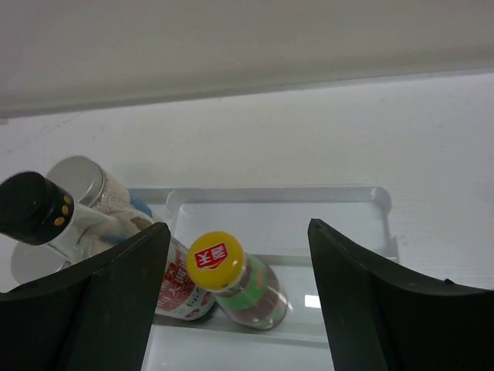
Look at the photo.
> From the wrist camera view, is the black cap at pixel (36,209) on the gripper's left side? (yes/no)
Yes.
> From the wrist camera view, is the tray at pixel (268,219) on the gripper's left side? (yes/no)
No.
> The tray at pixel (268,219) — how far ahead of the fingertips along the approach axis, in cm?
13.2 centimetres.
